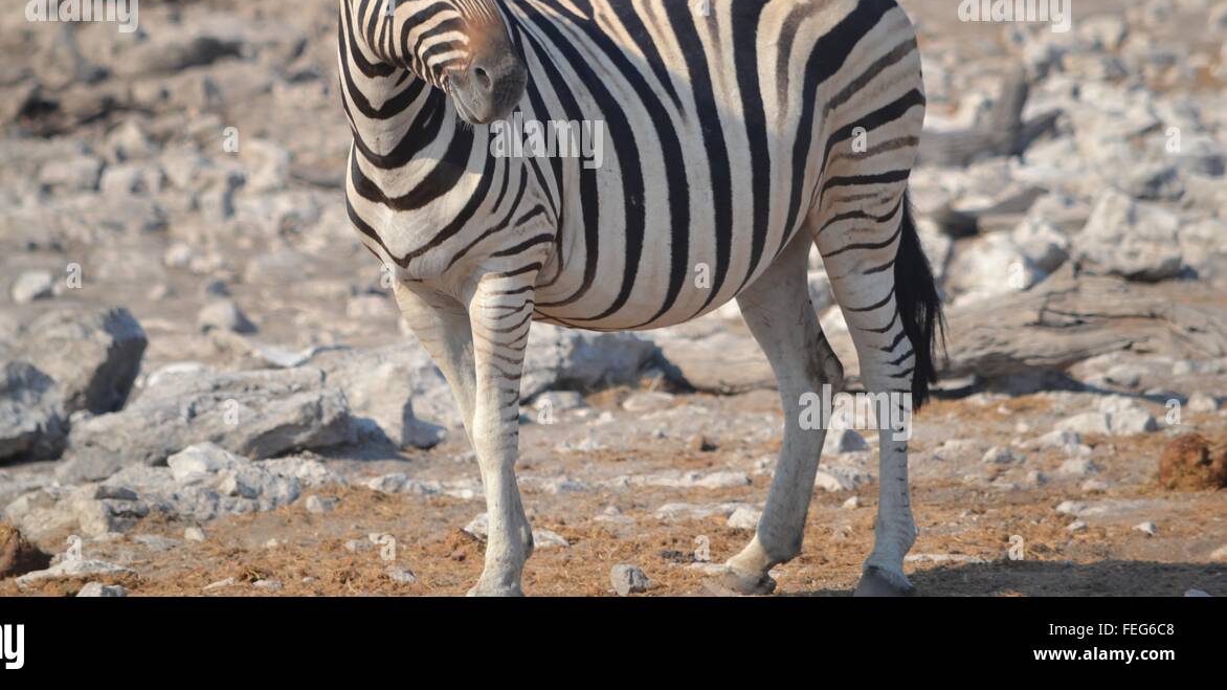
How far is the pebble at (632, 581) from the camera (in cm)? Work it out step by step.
Edge pixels: (609, 579), (649, 579)
Physical span ≈ 14.1 cm
Span in the image = 649 − 609 = 40 px
Focal length ≈ 3330 px
Depth = focal length × physical span / span in the image = 3330 × 14.1 / 40 = 1173.8 cm
